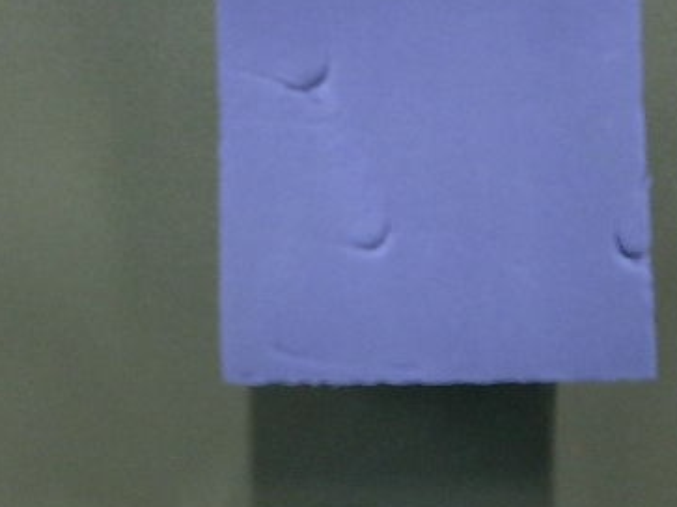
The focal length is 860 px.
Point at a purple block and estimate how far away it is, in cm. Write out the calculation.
Location: (435, 191)
Edges: (220, 176), (646, 171)
Size in pixels = √((646 − 220)² + (176 − 171)²) = 426 px
Real size ≈ 6.0 cm
Distance from the camera = focal length × real size / size in pixels = 860 × 6.0 / 426 = 12.1 cm
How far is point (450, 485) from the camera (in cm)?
18.0
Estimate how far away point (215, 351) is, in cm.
18.2
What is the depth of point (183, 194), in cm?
18.3
